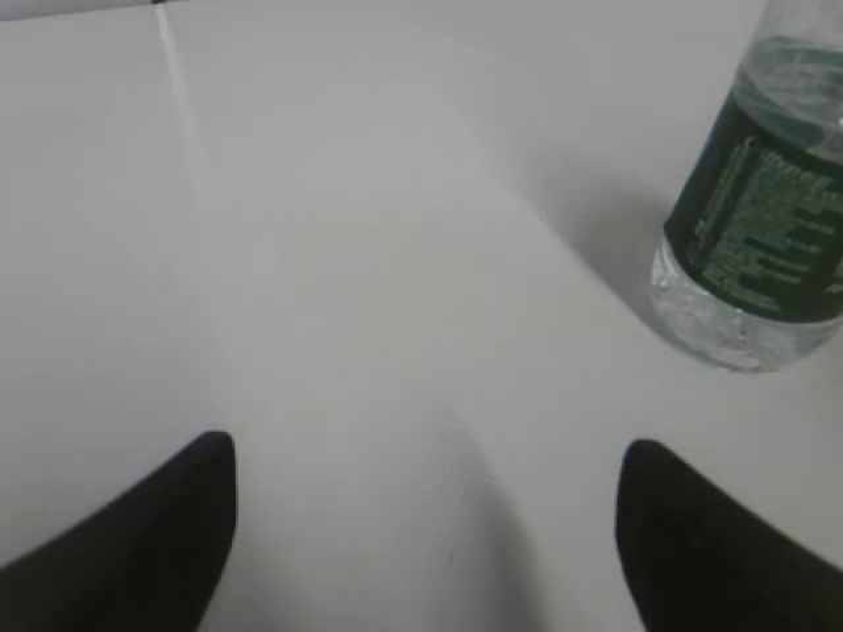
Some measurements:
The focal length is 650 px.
> In order to align with the bottle, should the arm translate left or right?
right
> How far does the hand need to go straight ahead to be even with the bottle in centimetres?
6.9 centimeters
> In the picture from the camera on the wrist, what's the up/down difference between the bottle and the gripper's direction line in centimetres?
up: 2.8 centimeters
